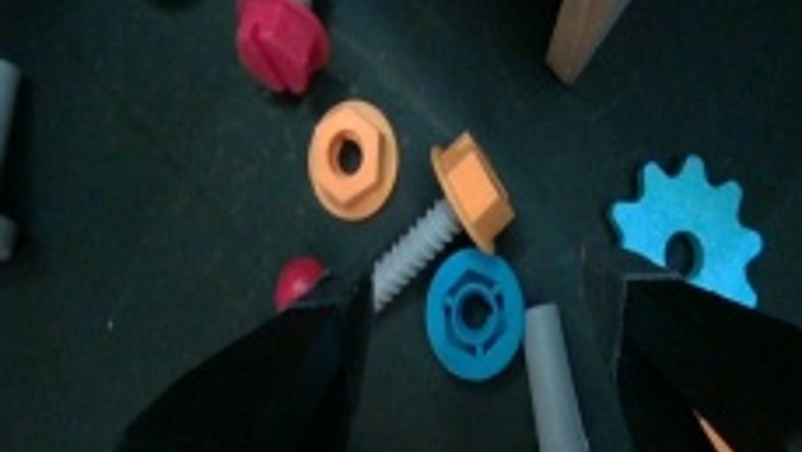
Sorting the blue gear and the blue nut @ column 474, row 310 by pixel x in ascending order, which comes first, the blue nut @ column 474, row 310 or the blue gear? Return JSON. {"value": "the blue nut"}
Panning a tight window horizontally from the red bolt @ column 271, row 19 toward the blue gear: is that a pan to the left or right? Return JSON. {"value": "right"}
Suppose a tracker confused the two and placed the red bolt @ column 271, row 19 at the orange-headed bolt @ column 474, row 187's location. In the image, is its error toward the right or left? Return JSON. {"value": "right"}
A curtain is lowered over the photo from its top edge. Which of the blue gear or the red bolt @ column 271, row 19 gets covered first? Return JSON. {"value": "the red bolt"}
Which of the blue nut @ column 474, row 310 or the red bolt @ column 271, row 19 survives longer if the picture is cropped downward from its top? Return JSON. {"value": "the blue nut"}
